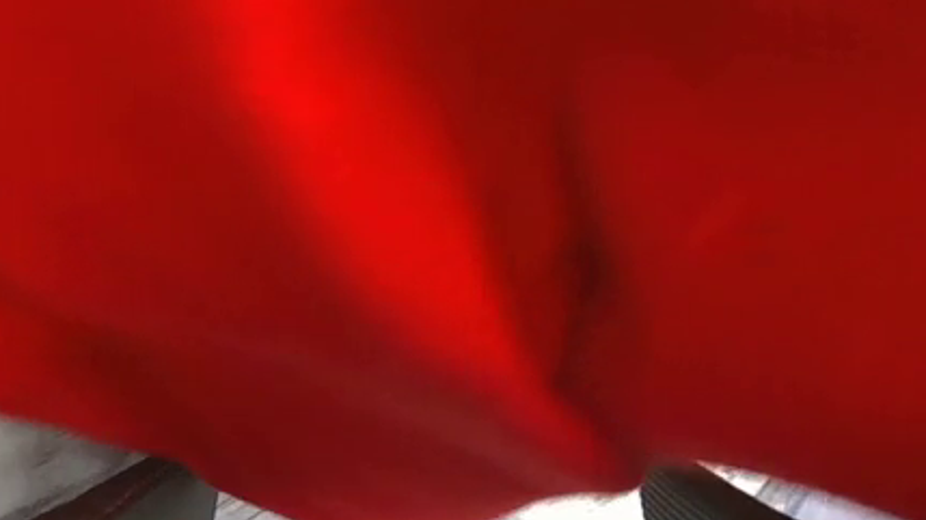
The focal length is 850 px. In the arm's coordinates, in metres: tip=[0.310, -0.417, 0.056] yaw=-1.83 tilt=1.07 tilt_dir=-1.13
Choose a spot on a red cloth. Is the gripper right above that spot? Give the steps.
Red cloth: pixel (281, 147)
Spot straight below the gripper: (268, 420)
Error right in the image: about -0.051 m
Error up in the image: about 0.055 m
Image right, in the arm's axes = (cos(yaw), sin(yaw)) = (cos(-1.83), sin(-1.83)) = (-0.256, -0.967)
Image up, in the arm's axes = (-sin(yaw), cos(yaw)) = (0.967, -0.256)
Move = error right * image right + error up * image up = -0.051 * (-0.256, -0.967) + 0.055 * (0.967, -0.256) = (0.066, 0.035) m
Target = tip + move = (0.310, -0.417) + (0.066, 0.035) = (0.376, -0.382) m
Distance to move = sqrt(0.066^2 + 0.035^2) = 0.075 m
Lined up (within 0.02 m)? 0.075 >= 0.02, so no
